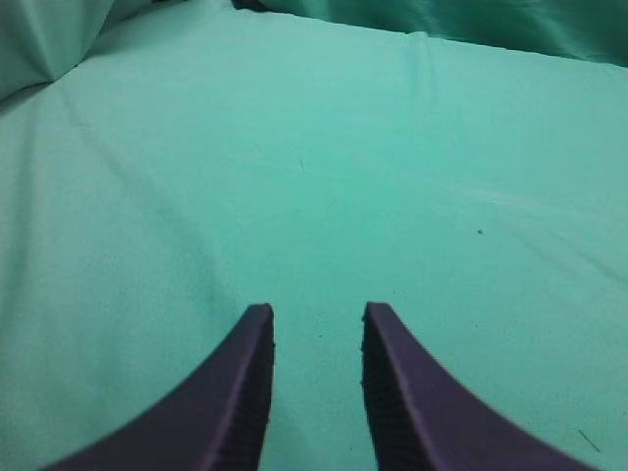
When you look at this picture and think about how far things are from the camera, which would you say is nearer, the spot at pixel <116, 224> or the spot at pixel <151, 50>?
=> the spot at pixel <116, 224>
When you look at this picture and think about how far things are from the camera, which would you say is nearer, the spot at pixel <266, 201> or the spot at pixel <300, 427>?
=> the spot at pixel <300, 427>
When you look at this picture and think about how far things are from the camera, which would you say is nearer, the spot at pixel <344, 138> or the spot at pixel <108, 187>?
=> the spot at pixel <108, 187>
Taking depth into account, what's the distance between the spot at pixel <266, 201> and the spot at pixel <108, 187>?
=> 11.6 cm
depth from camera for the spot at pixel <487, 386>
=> 25.4 cm
